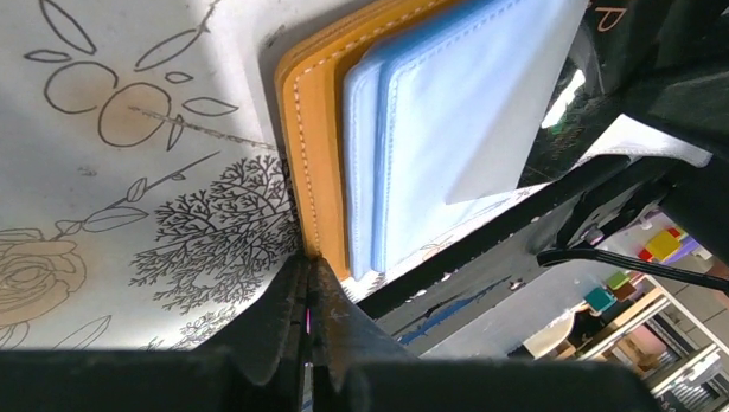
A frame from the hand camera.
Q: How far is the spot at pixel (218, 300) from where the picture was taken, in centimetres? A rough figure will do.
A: 14
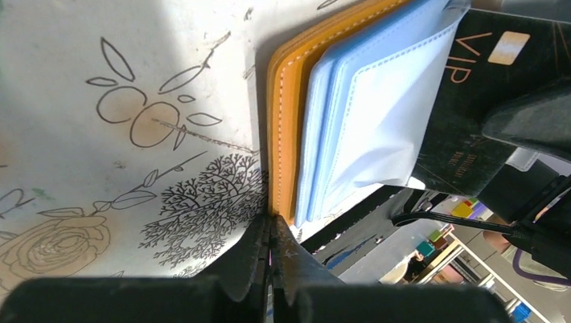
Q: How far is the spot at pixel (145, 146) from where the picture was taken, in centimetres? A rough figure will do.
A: 8
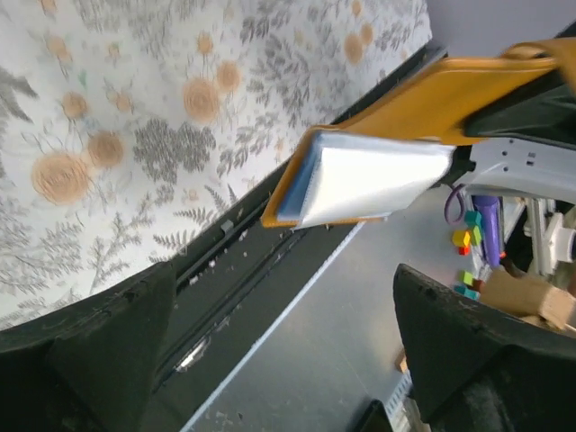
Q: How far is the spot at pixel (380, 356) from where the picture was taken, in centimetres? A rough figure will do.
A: 66
